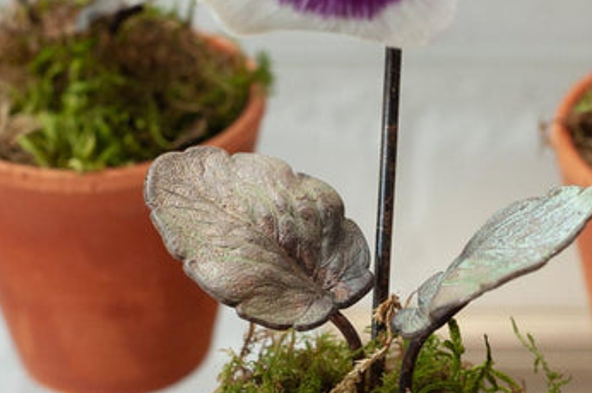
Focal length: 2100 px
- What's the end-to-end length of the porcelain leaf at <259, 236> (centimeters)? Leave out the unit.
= 4.6
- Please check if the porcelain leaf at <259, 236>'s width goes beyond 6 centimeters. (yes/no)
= no
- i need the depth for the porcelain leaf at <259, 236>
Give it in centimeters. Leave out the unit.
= 39.1
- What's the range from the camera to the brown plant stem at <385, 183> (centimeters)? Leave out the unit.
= 40.1
